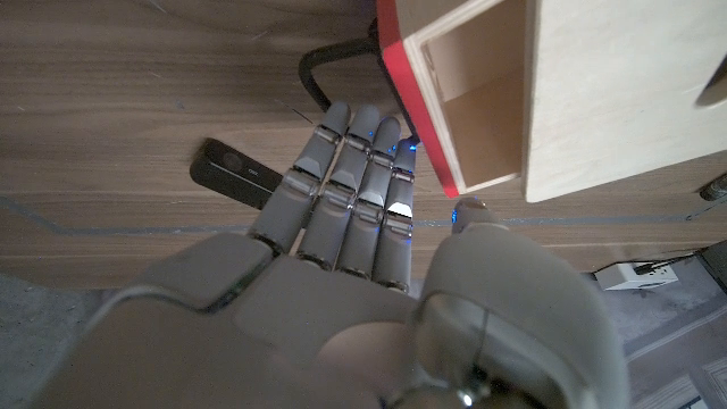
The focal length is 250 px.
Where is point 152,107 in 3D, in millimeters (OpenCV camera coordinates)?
(-190, -87, 223)

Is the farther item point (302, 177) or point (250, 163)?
point (250, 163)

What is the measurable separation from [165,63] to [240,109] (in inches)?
2.24

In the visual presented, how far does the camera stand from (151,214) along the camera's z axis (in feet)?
1.145

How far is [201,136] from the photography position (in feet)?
0.824

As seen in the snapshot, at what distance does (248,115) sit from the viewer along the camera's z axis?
9.24 inches

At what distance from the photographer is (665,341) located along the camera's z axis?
1.991ft

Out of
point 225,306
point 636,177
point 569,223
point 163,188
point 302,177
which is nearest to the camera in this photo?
point 225,306

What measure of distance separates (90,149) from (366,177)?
0.313 metres

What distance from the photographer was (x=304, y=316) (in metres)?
0.062

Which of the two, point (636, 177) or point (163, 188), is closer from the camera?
point (163, 188)

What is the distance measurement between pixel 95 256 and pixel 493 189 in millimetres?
660

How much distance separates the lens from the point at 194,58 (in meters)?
0.193

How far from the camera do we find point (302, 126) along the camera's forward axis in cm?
24.9

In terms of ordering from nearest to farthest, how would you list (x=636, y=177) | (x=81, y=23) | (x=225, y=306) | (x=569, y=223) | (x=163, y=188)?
(x=225, y=306) → (x=81, y=23) → (x=163, y=188) → (x=636, y=177) → (x=569, y=223)

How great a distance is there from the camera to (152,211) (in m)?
0.345

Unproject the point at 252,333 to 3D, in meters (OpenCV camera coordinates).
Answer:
(-0.026, 0.025, 0.056)

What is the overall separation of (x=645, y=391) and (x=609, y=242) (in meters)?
0.312

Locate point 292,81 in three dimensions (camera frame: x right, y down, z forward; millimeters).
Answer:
(-63, -103, 212)

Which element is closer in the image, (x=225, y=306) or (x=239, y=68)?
(x=225, y=306)

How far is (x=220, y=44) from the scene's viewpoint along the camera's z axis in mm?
187

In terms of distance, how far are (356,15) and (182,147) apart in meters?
0.210

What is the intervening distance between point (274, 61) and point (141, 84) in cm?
11.3
